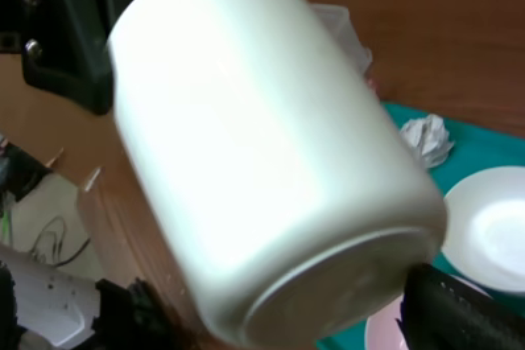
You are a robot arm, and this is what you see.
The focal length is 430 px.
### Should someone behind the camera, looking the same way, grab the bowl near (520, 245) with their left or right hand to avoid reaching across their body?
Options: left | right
right

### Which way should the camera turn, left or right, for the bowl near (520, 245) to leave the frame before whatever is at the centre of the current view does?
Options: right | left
left

